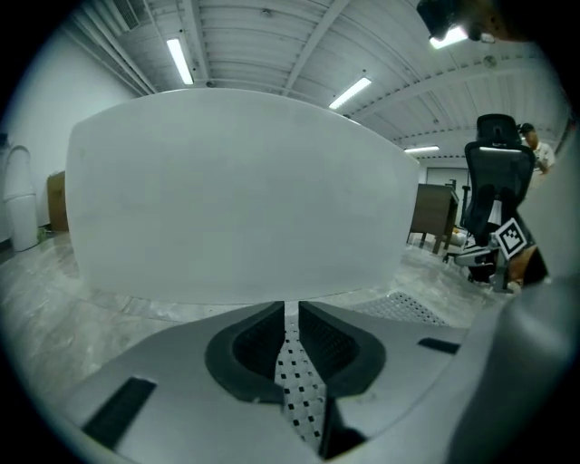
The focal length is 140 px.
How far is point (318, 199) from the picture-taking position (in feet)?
1.12

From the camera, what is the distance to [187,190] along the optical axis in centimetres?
24.6

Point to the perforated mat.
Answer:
(298, 389)

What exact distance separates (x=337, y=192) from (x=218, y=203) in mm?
298

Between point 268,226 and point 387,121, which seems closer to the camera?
point 268,226

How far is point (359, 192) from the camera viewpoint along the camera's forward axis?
14.68 inches

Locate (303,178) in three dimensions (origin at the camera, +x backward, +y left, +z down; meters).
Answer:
(-0.314, -0.028, -0.131)

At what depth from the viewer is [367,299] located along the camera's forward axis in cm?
45.2

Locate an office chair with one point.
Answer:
[497, 180]

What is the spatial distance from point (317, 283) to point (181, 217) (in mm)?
423

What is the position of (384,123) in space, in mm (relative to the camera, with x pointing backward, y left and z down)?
(-2725, -2569, -3006)

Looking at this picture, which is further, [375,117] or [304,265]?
[375,117]

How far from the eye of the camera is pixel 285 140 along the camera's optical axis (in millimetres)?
276

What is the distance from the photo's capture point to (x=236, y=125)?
23.8cm

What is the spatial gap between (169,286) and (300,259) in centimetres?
37.8

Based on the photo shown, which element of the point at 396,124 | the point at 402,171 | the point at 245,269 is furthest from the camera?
the point at 396,124

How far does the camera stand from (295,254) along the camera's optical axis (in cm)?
36.9

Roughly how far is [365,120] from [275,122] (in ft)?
14.32

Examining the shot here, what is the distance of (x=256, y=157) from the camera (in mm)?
271
